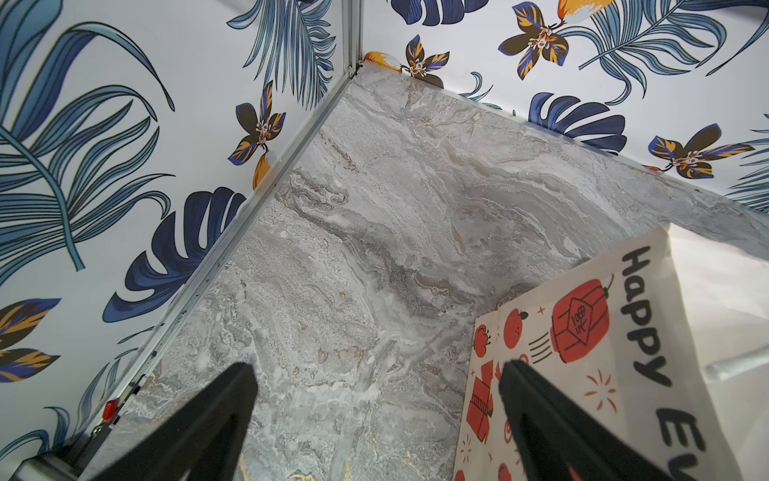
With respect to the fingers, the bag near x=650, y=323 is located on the right.
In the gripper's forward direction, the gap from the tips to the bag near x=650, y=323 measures 39 mm.
